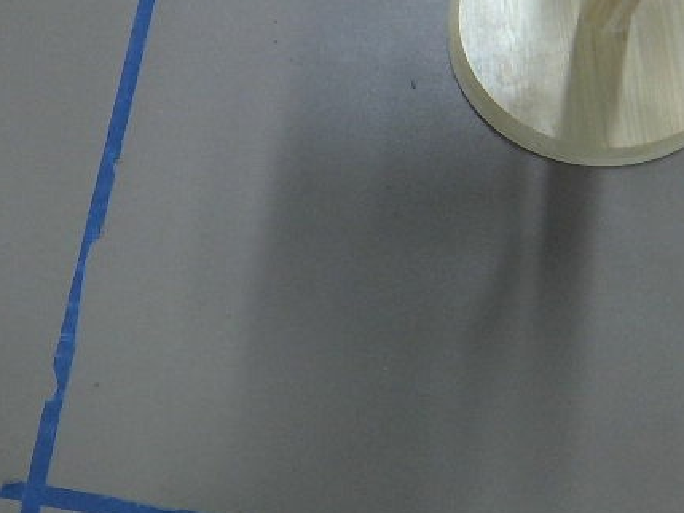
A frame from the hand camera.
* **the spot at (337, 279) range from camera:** 14.5 inches.
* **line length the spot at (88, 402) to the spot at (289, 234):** 5.2 inches.
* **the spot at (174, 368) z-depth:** 14.2 inches.
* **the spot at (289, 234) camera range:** 14.8 inches.
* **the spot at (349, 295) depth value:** 14.4 inches.
